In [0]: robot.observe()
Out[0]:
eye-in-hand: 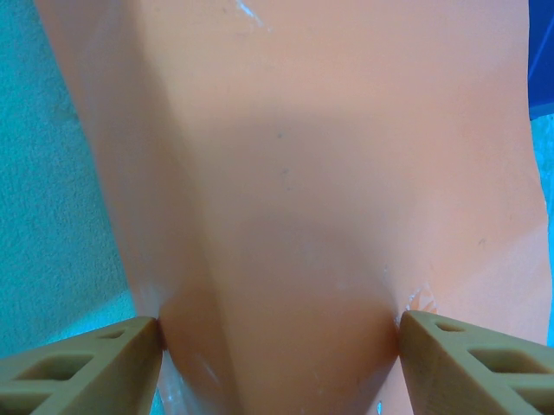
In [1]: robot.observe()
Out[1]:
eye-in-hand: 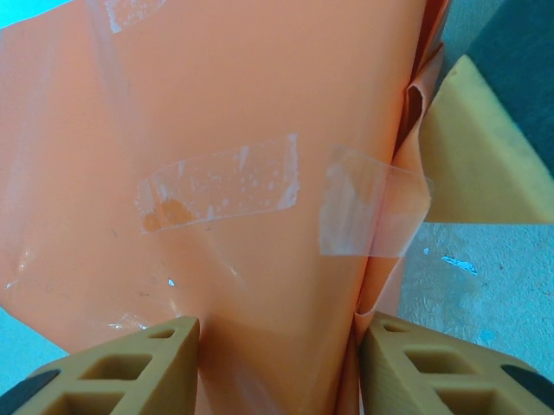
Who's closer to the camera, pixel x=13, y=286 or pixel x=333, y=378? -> Pixel x=333, y=378.
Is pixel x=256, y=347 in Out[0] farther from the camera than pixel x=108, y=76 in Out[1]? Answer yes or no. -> No.
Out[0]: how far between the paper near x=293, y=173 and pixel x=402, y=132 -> 4.3 centimeters.
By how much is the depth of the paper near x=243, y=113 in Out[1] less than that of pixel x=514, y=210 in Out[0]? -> 5.1 centimeters.
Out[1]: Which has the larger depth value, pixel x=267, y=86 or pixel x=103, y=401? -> Pixel x=267, y=86.
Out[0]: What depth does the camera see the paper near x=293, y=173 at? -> 8.0 centimeters.
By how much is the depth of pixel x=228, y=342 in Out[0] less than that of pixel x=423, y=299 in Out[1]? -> 5.2 centimeters.
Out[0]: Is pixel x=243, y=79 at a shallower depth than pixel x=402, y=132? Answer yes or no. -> Yes.
